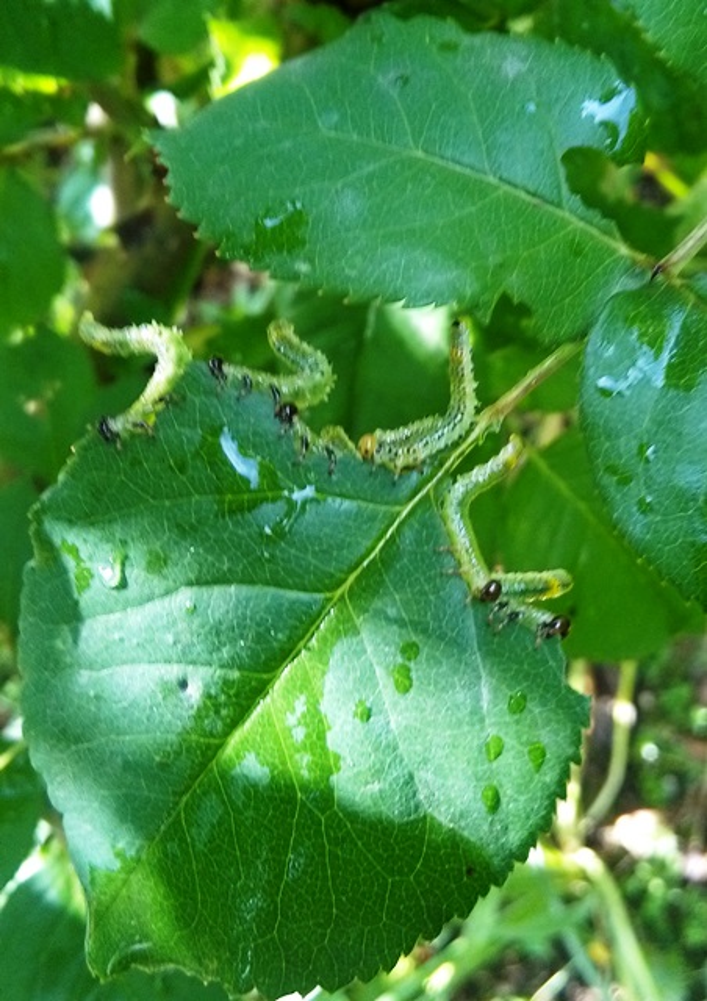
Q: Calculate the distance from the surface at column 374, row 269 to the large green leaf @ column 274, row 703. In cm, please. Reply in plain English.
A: Straight line: 3.6 centimeters.
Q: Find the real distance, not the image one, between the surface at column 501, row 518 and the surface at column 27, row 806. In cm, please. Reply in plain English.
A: It's about 5.6 centimeters.
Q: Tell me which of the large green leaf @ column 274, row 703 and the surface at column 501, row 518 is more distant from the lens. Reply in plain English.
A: The surface at column 501, row 518, I'd say.
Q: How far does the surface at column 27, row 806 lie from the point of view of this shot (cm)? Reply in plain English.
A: About 14.5 centimeters.
